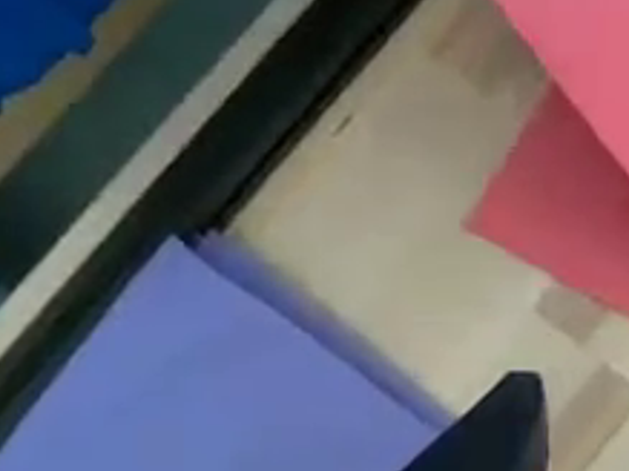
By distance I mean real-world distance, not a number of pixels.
How far off is pixel (205, 469) from pixel (41, 130)?
129 millimetres
Depth to pixel (47, 208), please.
342 millimetres
distance camera pixel (41, 130)
343 millimetres
